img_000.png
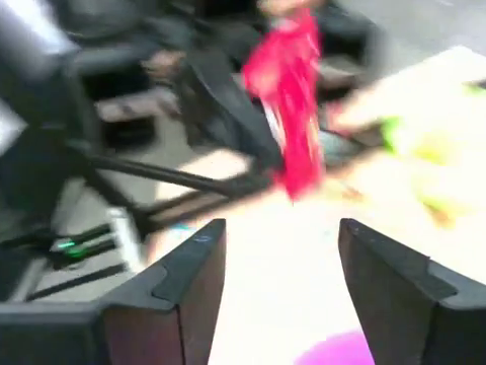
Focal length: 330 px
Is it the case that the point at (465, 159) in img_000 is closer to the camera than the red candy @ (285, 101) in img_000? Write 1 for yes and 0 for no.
0
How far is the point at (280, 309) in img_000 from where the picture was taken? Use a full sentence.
The picture puts the point at (280, 309) in img_000 at a depth of 18.7 in.
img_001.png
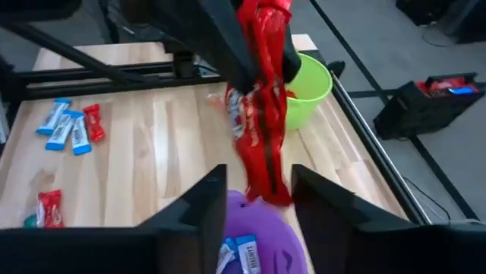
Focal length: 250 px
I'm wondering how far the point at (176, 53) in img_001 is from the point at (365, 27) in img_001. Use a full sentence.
Measured point to point, the point at (365, 27) in img_001 and the point at (176, 53) in img_001 are 102.3 in apart.
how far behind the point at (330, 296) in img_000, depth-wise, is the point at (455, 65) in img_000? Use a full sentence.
Relative to the camera, the point at (455, 65) in img_000 is deeper than the point at (330, 296) in img_000 by 7.4 in.
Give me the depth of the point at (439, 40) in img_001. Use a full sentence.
Looking through the camera, the point at (439, 40) in img_001 is about 99.6 in away.
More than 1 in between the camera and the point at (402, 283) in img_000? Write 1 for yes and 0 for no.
1
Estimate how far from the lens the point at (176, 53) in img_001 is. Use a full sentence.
The distance from the camera to the point at (176, 53) in img_001 is 22.0 in.
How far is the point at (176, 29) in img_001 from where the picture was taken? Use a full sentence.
The depth of the point at (176, 29) in img_001 is 4.3 in.
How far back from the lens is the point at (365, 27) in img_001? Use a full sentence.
The z-distance from the camera to the point at (365, 27) in img_001 is 99.6 in.
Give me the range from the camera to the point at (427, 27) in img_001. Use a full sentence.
The depth of the point at (427, 27) in img_001 is 105.0 in.
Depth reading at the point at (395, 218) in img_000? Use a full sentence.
From where the picture was taken, the point at (395, 218) in img_000 is about 19.1 in away.
